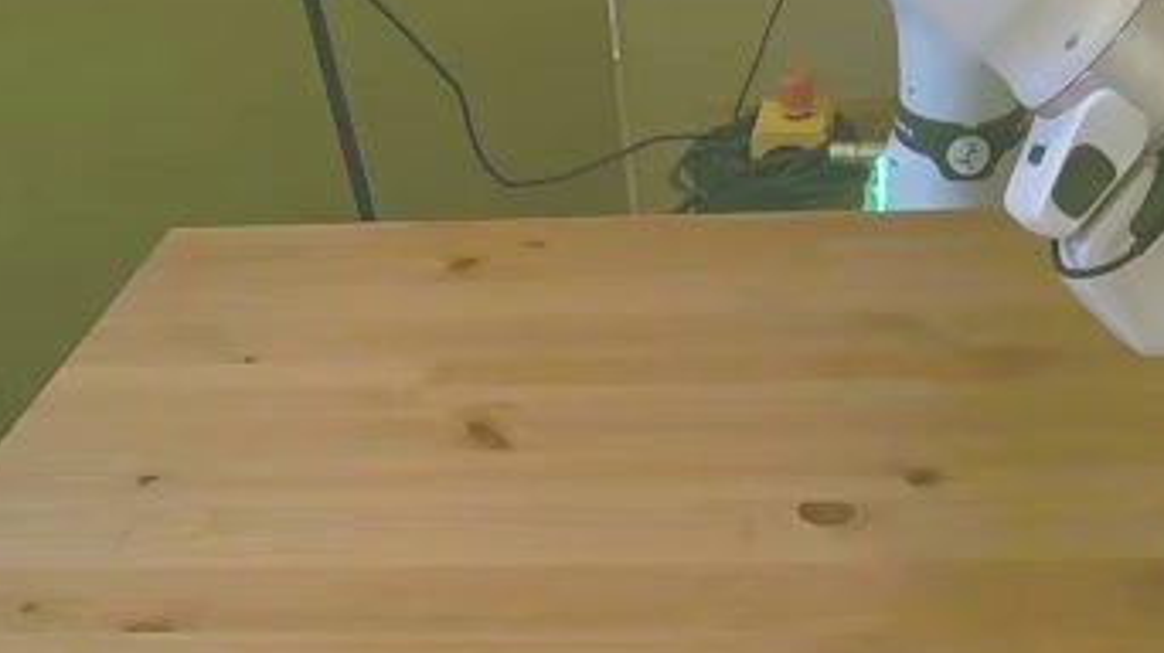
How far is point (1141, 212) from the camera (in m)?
0.615
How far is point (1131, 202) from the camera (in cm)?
60.4
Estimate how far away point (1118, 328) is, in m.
0.621
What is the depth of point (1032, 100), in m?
0.606
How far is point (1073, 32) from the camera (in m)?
0.577
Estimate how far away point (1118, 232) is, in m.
0.613
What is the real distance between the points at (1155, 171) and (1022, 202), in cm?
6.1
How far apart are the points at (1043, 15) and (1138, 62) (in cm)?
4.6
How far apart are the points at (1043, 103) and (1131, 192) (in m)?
0.056
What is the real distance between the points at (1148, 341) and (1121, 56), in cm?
13.5
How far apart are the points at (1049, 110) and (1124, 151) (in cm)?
3.8
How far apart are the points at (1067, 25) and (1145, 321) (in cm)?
14.3
